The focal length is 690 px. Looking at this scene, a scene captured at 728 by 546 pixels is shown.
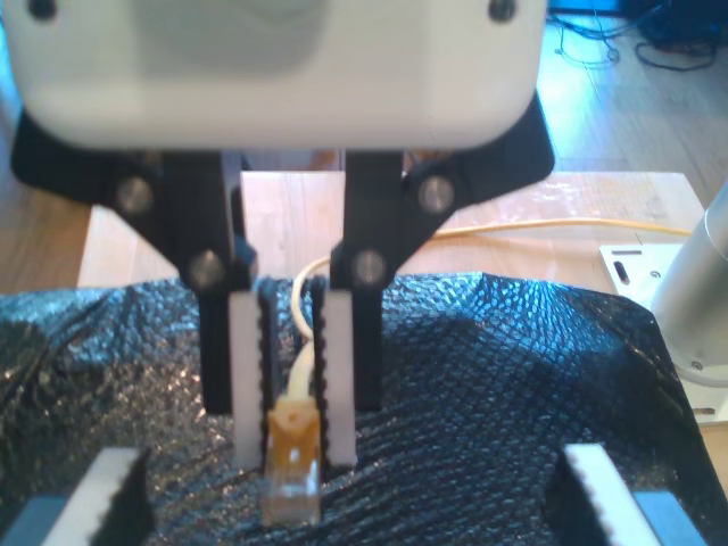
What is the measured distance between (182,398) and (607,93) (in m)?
2.11

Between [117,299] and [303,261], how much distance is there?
0.20 metres

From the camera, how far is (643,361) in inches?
18.88

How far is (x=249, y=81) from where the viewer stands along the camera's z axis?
10.1cm

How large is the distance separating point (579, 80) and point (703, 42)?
58.2 centimetres

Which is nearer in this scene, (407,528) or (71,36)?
(71,36)

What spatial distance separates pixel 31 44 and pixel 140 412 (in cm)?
34.3

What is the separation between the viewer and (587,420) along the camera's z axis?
43.8cm

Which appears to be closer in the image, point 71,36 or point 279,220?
point 71,36

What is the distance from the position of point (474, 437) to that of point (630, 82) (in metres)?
2.15

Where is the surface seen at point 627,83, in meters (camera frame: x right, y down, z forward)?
(0.849, -0.631, 2.270)

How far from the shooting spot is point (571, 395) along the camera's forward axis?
44.8 cm

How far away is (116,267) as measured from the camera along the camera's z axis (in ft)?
1.97

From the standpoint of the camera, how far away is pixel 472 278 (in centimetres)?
50.9

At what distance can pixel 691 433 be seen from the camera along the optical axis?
0.45 meters

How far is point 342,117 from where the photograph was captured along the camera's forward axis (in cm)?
10.5

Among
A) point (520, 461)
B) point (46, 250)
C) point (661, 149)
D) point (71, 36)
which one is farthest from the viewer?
point (661, 149)

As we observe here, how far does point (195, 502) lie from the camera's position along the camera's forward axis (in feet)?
1.26

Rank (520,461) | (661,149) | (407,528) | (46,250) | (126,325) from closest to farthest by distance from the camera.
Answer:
(407,528), (520,461), (126,325), (46,250), (661,149)

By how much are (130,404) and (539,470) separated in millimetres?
246

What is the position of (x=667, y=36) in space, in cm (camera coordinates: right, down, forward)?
(105.9, -84.7, 245.8)

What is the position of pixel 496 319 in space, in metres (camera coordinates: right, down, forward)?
(0.091, 0.028, 0.483)

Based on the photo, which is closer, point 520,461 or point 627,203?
point 520,461
